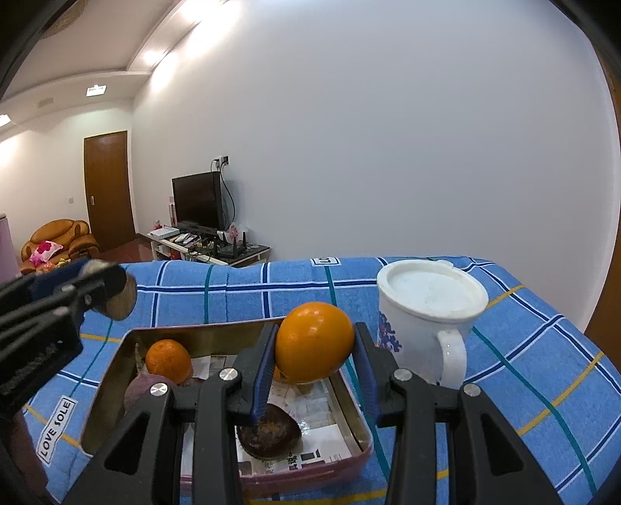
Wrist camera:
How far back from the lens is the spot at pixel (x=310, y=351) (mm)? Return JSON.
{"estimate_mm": 96}
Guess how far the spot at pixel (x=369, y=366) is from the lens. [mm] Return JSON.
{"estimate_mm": 83}
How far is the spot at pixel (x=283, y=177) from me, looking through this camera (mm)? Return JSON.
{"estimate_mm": 1338}
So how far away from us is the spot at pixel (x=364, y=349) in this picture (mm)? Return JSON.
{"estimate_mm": 94}
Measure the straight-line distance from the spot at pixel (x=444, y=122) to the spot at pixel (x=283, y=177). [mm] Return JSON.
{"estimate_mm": 938}
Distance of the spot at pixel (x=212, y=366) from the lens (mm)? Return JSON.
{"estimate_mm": 210}
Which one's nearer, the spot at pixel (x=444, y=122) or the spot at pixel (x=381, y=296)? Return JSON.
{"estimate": "spot at pixel (x=381, y=296)"}
